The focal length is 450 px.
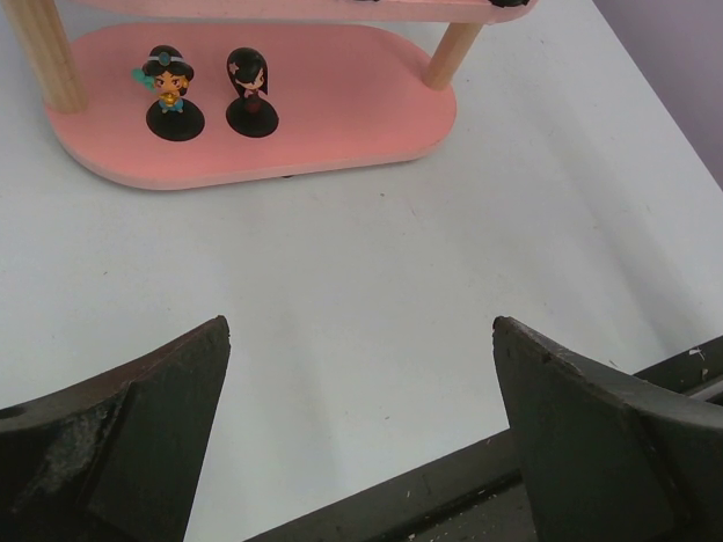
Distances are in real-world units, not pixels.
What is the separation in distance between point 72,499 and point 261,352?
291 mm

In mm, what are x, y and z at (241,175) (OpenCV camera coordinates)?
(-105, -84, 398)

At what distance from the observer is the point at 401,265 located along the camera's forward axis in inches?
16.96

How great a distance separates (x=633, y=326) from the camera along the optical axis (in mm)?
484

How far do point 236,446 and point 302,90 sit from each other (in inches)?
13.02

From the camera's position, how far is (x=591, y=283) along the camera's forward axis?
1.615 ft

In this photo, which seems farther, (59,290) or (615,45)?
(615,45)

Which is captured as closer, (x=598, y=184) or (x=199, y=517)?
(x=199, y=517)

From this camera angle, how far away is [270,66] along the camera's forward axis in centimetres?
45.0

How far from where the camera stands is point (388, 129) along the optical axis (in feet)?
1.51

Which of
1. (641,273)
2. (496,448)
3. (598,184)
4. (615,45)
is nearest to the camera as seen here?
(496,448)

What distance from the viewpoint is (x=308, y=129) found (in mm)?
431

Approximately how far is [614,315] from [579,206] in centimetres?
13.7

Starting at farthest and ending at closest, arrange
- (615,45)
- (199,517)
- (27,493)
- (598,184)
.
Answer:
(615,45) > (598,184) > (199,517) > (27,493)

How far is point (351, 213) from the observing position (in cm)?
43.9

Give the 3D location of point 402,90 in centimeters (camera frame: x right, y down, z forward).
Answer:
(4.5, -19.4, 48.9)

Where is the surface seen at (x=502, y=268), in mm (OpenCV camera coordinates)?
(145, -3, 465)

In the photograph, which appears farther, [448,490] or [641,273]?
[641,273]

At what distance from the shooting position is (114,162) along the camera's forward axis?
362 millimetres

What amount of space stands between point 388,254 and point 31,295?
0.943 ft

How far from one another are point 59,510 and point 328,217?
0.37m

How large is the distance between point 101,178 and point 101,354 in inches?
5.99

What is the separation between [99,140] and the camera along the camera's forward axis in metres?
0.36
